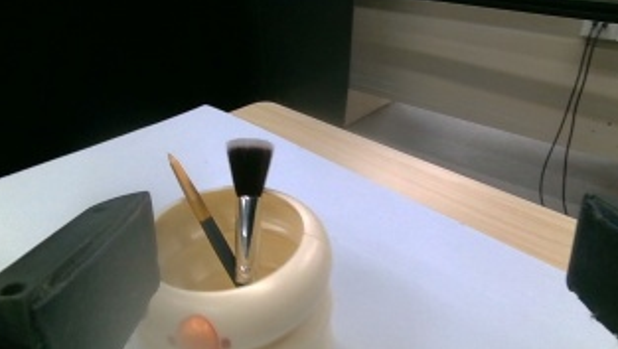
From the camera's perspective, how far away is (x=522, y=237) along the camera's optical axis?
1.220ft

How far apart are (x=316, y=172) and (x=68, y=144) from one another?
2.136 ft

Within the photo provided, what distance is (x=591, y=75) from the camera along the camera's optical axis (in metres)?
1.198

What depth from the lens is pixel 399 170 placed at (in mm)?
475

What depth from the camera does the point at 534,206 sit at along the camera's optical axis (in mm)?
410

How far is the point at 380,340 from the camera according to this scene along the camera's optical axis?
0.266m

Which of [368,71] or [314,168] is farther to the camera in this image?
[368,71]

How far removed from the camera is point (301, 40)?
121.9 centimetres

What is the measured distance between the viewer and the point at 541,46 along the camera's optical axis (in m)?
1.253

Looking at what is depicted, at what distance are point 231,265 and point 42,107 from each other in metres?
0.761

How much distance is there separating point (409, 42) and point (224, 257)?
1483 mm

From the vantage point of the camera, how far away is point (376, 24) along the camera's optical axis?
161.8 cm

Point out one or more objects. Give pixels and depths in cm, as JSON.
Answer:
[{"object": "ringed cream holder", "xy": [241, 336], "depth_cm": 17.4}, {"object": "brush", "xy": [245, 202], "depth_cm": 22.6}]

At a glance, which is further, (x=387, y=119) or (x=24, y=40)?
(x=387, y=119)

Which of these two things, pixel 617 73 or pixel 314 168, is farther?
pixel 617 73

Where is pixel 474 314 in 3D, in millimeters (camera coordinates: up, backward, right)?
(-93, -278, 110)

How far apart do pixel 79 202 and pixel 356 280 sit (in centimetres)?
27.7

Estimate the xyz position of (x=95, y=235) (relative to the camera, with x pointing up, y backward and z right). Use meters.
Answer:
(-0.010, -0.071, -0.035)
